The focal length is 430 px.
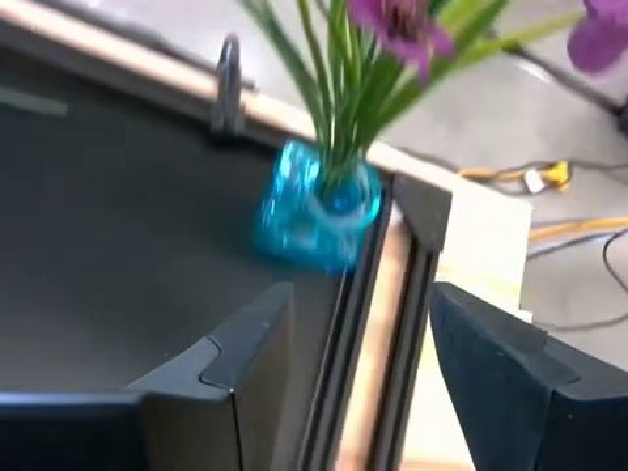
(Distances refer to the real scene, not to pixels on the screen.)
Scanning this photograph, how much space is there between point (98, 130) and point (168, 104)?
54 millimetres

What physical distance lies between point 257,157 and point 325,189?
0.133 meters

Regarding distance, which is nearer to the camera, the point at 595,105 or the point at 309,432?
the point at 309,432

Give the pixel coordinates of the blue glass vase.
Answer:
(314, 208)

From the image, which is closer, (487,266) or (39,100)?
(39,100)

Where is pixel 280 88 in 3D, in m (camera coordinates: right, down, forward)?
(-0.100, -0.447, 1.293)

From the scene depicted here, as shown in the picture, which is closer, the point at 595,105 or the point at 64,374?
the point at 64,374

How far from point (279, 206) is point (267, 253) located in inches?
3.34

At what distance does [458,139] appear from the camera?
1473 millimetres

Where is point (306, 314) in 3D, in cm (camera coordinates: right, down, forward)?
(-0.6, 6.4, 34.7)

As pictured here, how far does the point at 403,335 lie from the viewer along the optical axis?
1.151 feet

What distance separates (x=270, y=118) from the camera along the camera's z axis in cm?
34.5

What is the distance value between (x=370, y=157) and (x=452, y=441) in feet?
0.835

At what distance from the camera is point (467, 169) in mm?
1466

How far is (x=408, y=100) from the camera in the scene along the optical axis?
0.522 ft

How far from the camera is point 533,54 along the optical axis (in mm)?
1648

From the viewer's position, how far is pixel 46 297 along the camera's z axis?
294mm

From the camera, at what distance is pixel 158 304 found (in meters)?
0.315
